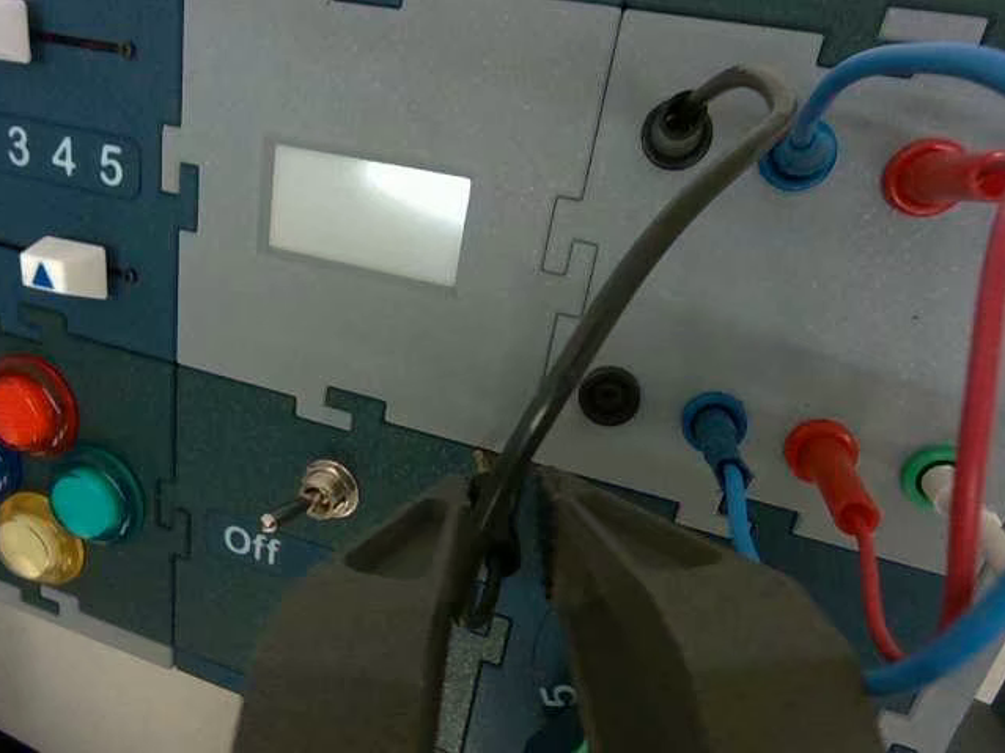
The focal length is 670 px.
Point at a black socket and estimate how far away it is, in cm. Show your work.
Position in the image: (611, 390)
Edges: (608, 367), (608, 425)
Span in the image = 425 − 367 = 58 px
Actual span ≈ 1.4 cm
Depth = focal length × actual span / span in the image = 670 × 1.4 / 58 = 16.2 cm
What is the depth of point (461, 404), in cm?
16.5
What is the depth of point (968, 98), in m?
0.12
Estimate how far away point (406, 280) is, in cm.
16.0
